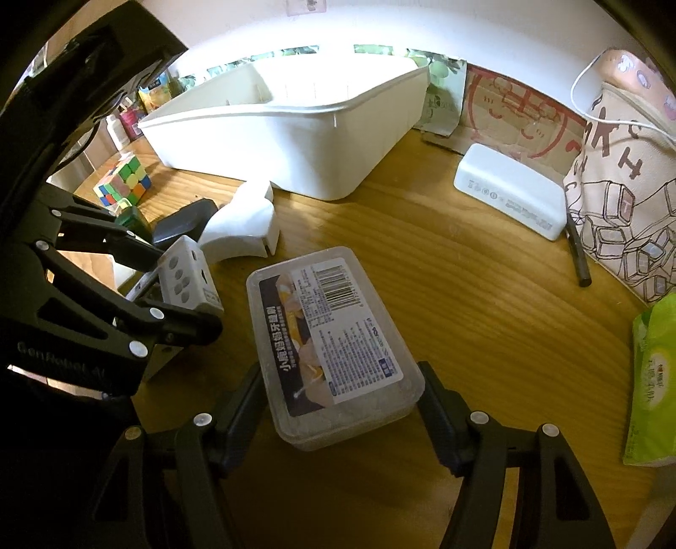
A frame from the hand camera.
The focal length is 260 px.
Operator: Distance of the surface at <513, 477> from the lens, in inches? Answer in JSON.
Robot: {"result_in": 3.8}
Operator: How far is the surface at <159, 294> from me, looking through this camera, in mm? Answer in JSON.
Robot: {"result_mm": 129}
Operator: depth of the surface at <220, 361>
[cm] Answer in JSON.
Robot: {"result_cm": 14.1}
